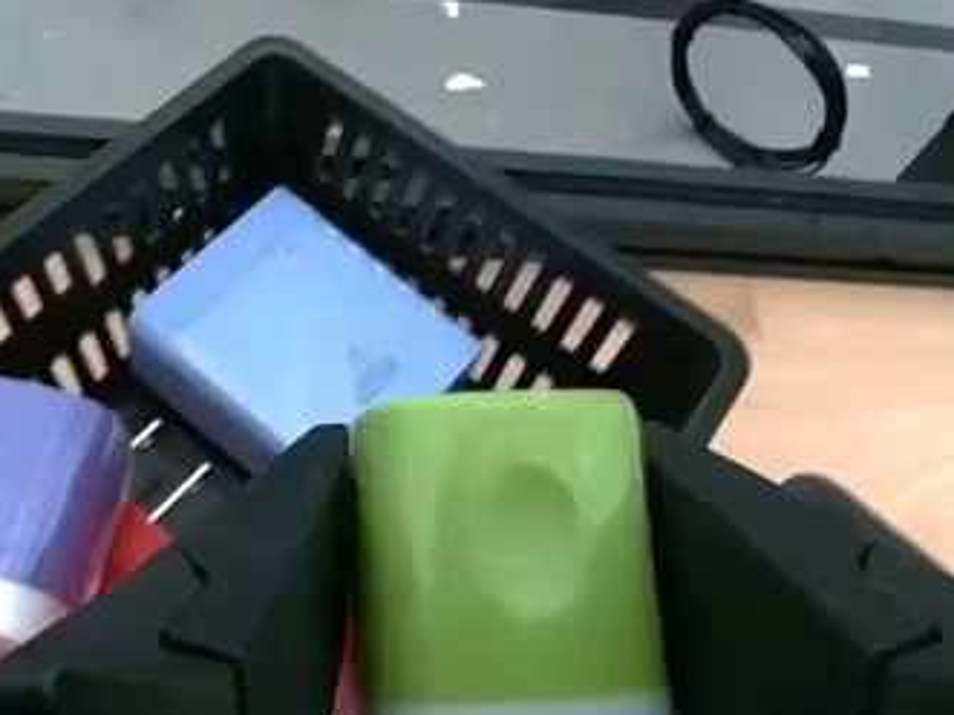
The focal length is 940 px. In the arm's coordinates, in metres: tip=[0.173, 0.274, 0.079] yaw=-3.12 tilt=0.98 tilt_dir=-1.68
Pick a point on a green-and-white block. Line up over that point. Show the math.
Green-and-white block: at (502, 578)
Where the gripper would land: (482, 454)
Error right in the picture ≈ -0.003 m
Error up in the picture ≈ -0.020 m
Picture right, in the arm's axes = (cos(yaw), sin(yaw)) = (cos(-3.12), sin(-3.12)) = (-1.000, -0.022)
Picture up, in the arm's axes = (-sin(yaw), cos(yaw)) = (0.022, -1.000)
Move = error right * picture right + error up * picture up = -0.003 * (-1.000, -0.022) + (-0.020) * (0.022, -1.000) = (0.003, 0.020) m
Target = tip + move = (0.173, 0.274) + (0.003, 0.020) = (0.176, 0.294) m
Length of the move = sqrt(0.003^2 + 0.020^2) = 0.02022 m
Lined up before the move (within 0.02 m)? 0.02022 >= 0.02, so no
